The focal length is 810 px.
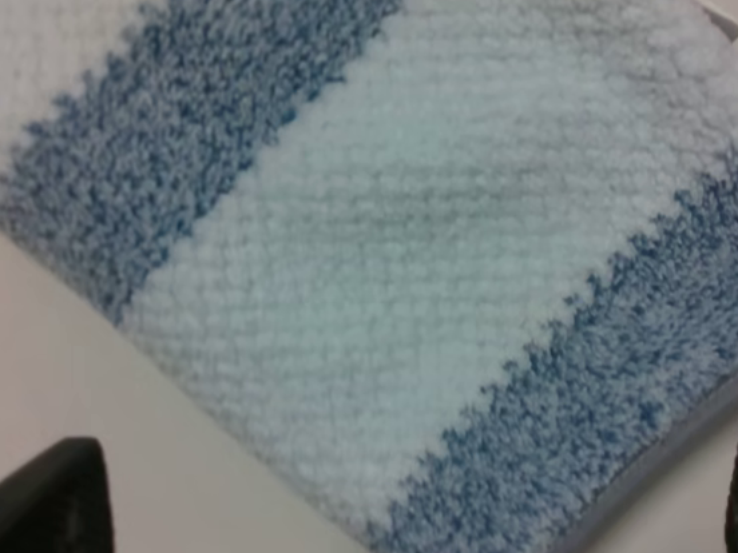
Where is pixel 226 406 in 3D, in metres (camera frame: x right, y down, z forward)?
(-0.039, 0.036, 0.224)

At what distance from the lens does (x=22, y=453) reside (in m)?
0.26

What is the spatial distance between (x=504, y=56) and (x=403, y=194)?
45 millimetres

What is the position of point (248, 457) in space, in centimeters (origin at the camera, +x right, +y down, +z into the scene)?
(-3.8, 5.7, 25.9)

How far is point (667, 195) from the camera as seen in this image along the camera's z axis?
0.707ft

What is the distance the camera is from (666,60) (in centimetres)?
20.6

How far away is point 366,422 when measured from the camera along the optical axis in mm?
219

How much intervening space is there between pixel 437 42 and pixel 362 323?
0.252ft

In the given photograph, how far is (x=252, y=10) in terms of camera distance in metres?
0.21

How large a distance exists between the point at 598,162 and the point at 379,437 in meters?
0.09

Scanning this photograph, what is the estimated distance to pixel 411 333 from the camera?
219mm

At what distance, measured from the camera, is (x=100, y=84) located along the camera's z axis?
21.5 centimetres

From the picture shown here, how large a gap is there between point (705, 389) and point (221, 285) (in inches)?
5.10

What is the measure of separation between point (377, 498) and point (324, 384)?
0.03m

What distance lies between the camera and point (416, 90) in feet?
0.70

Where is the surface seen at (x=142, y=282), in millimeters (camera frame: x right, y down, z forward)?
(-60, 2, 217)

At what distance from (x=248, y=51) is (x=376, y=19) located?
0.03 metres

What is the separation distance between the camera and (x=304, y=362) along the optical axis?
21.9 centimetres
